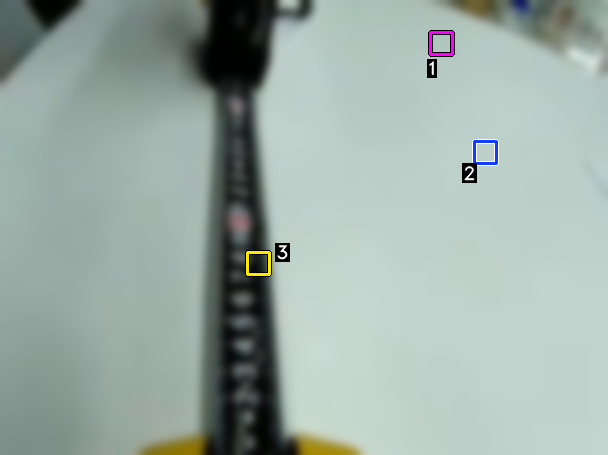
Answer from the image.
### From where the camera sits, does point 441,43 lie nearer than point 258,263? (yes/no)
No.

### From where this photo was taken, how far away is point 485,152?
27.2 centimetres.

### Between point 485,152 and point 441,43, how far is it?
22.7 centimetres.

